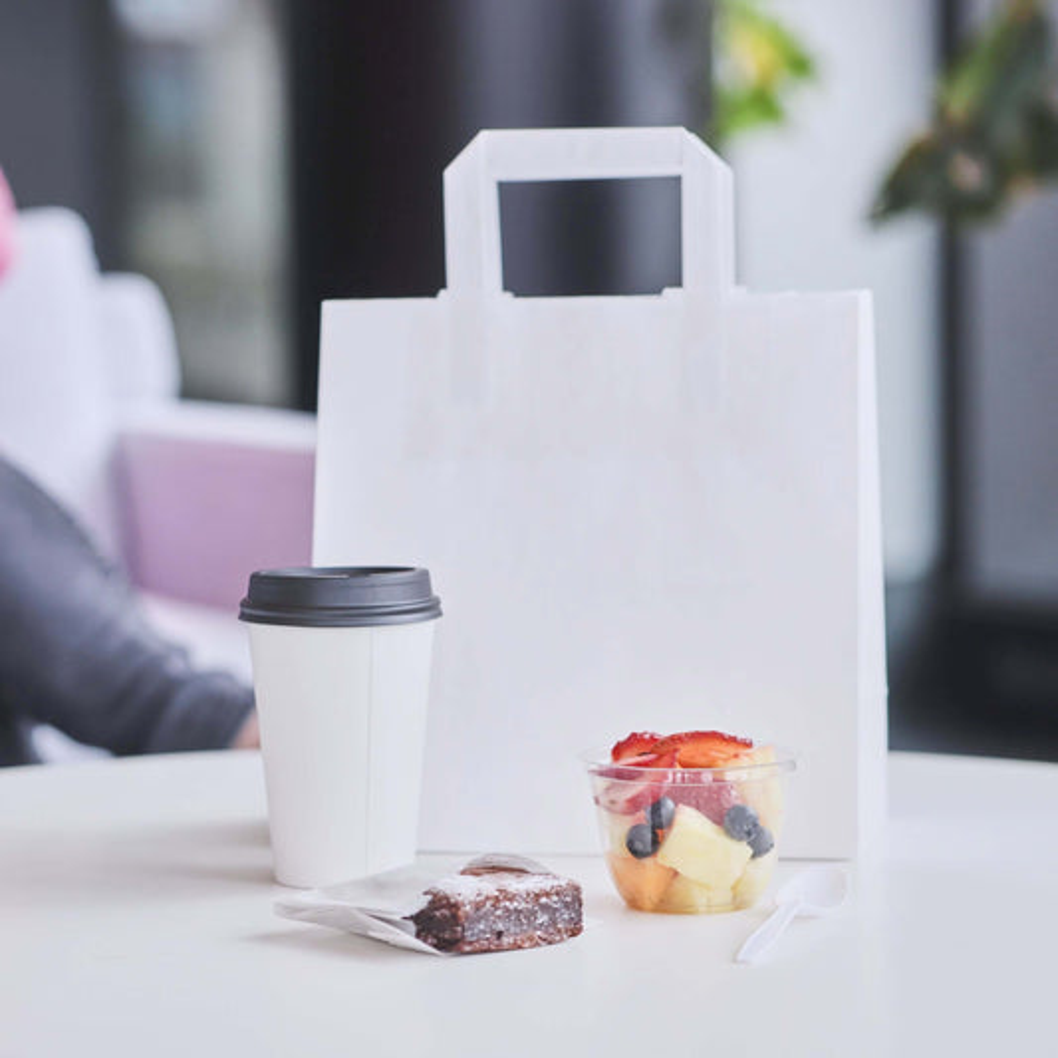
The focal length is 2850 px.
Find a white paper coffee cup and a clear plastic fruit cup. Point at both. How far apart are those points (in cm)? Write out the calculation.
White paper coffee cup: at (340, 715), depth ≈ 128.0 cm
Clear plastic fruit cup: at (691, 830), depth ≈ 123.6 cm
Gap across the image ≈ 16.2 cm
Depth gap = 128.0 - 123.6 = 4.4 cm
Straight-line distance = sqrt(gap across the image^2 + depth gap^2) = sqrt(16.2^2 + 4.4^2) = 16.8 cm
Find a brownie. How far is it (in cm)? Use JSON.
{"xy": [499, 908], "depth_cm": 118.2}
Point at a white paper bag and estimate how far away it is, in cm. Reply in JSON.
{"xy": [618, 505], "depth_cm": 139.6}
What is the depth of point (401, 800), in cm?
131.4
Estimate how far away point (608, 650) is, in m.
1.396
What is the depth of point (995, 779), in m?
1.525
